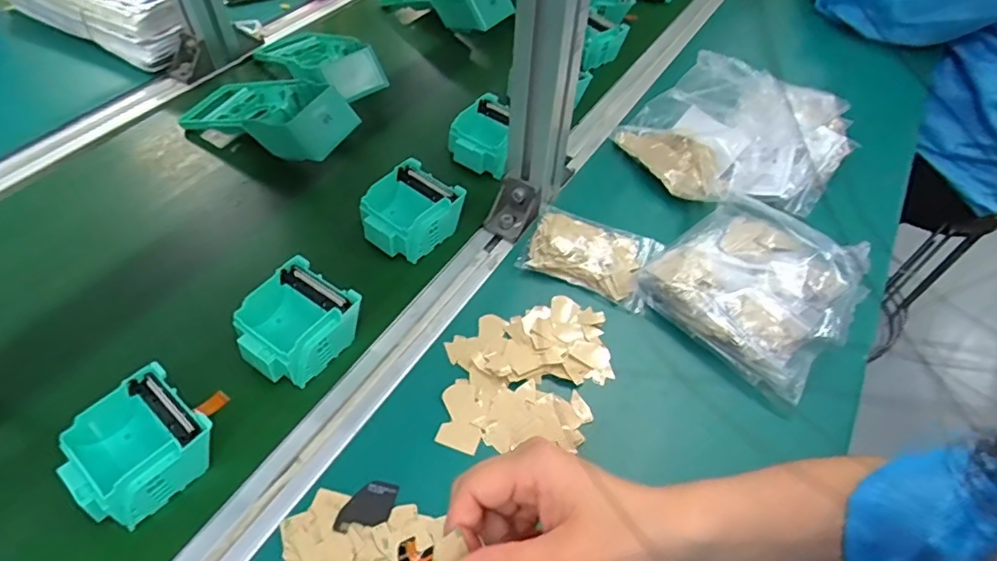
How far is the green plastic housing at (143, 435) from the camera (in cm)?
35.9
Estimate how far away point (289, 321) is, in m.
0.403
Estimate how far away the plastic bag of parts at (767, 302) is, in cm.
46.1
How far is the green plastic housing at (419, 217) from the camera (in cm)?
50.3
